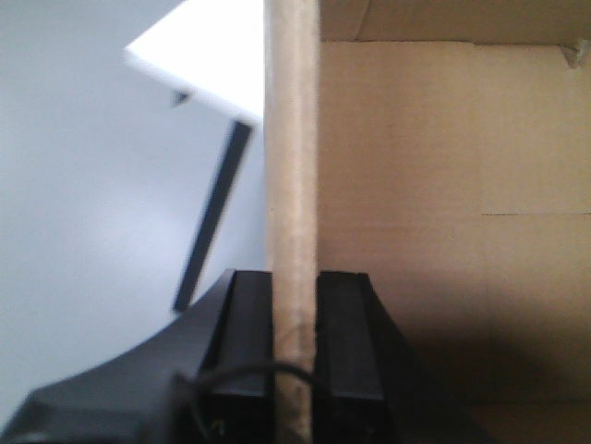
The vector from the box seen at x=444, y=186 to the spot at x=290, y=147 has a length of 252 mm.
The distance between the lens and the box seen at x=444, y=186 is 315 mm.
The spot at x=301, y=75 appears at a camera distance of 88 mm.
The spot at x=233, y=372 appears at a camera distance of 76 mm.
The distance from the spot at x=233, y=372 to the spot at x=459, y=328 is 261 mm.
